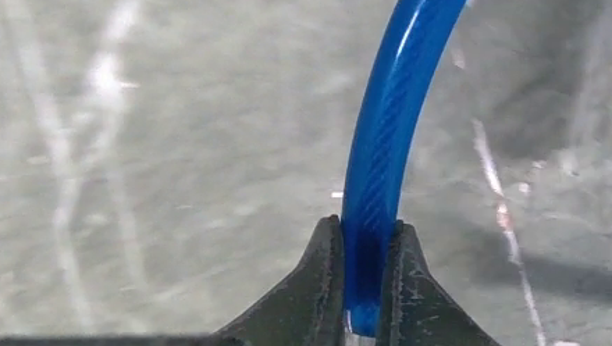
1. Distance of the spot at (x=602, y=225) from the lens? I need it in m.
0.171 m or so.
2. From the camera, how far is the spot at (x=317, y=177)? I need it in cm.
Depth: 19.7 cm.
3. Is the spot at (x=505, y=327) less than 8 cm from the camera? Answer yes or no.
No.
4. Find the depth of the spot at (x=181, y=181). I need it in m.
It's roughly 0.216 m from the lens.
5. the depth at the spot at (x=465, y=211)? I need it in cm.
The spot at (x=465, y=211) sits about 18.4 cm away.
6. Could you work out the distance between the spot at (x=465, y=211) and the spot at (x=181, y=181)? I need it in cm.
My estimate is 9.8 cm.
